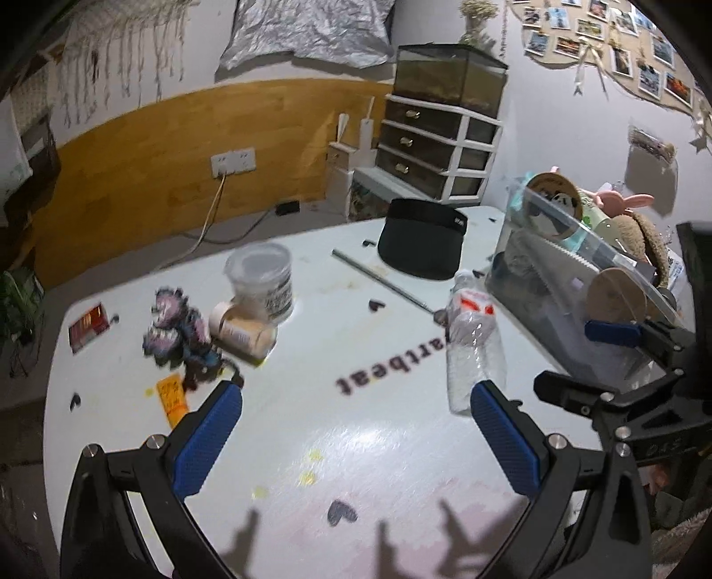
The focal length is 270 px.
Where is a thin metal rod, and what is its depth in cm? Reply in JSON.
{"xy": [381, 279], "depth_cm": 45.1}
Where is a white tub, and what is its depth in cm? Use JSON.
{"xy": [263, 278], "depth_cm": 31.1}
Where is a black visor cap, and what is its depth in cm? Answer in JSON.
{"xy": [421, 243], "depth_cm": 46.9}
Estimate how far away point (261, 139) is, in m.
0.835
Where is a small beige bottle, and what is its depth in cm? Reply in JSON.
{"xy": [243, 332], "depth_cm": 30.2}
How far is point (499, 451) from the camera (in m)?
0.077
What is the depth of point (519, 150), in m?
0.600
